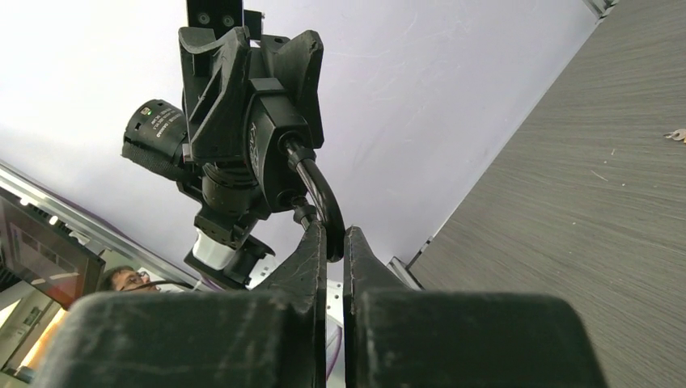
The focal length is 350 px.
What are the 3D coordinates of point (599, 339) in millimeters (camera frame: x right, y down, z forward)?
(258, 147, 352)

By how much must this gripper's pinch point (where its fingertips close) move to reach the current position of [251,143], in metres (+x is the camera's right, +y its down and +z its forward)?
(-0.046, -0.044, 0.032)

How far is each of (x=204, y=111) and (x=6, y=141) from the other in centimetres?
69.8

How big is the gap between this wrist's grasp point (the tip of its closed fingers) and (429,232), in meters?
0.695

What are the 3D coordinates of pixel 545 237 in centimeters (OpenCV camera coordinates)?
(28.1, 5.9, 48.7)

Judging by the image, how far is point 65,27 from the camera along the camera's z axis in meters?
0.616

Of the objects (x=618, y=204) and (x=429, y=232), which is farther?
(x=429, y=232)

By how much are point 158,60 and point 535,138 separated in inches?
28.18

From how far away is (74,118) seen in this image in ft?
2.124

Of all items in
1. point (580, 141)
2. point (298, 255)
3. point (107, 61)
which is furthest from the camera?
point (107, 61)

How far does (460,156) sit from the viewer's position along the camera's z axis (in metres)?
0.788

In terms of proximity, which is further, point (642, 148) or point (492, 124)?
point (492, 124)

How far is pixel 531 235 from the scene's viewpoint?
51.2cm

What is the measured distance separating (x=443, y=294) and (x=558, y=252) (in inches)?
19.79

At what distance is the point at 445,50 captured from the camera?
2.417 ft

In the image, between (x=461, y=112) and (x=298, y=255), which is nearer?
(x=298, y=255)

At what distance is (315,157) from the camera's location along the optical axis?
0.155 m

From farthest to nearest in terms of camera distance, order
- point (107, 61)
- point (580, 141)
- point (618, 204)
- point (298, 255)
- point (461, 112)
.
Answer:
point (461, 112) > point (107, 61) > point (580, 141) > point (618, 204) > point (298, 255)

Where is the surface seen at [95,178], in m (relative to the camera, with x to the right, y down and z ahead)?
(-0.487, -0.033, 0.674)

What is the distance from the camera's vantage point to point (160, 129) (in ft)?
0.959

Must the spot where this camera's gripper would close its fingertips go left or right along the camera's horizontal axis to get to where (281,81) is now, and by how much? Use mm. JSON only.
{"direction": "left", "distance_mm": 34}

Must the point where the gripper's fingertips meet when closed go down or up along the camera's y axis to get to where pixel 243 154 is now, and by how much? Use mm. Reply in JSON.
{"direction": "up", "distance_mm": 40}

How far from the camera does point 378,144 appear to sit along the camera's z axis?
0.755 meters

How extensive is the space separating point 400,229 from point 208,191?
0.558 m

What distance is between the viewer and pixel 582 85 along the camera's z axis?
0.620 m

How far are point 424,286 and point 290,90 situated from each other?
1.810ft

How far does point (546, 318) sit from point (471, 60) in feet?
2.683
